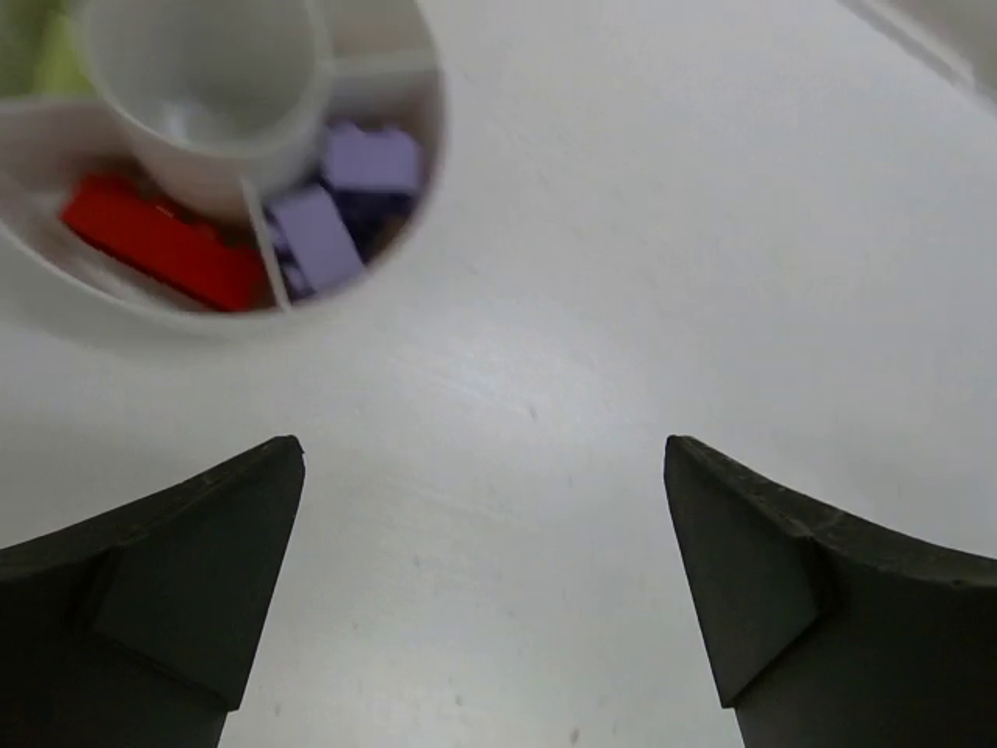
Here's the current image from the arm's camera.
If someone viewed this photo upside down, would the small red lego seen at (130, 226) look lower than the white divided cup to them?
Answer: no
Moving the white divided cup which way, right or left, would make it less off-centre in the picture?
Answer: right
To tow the white divided cup toward the nearer side edge of the picture, do you pull it right?
Answer: no
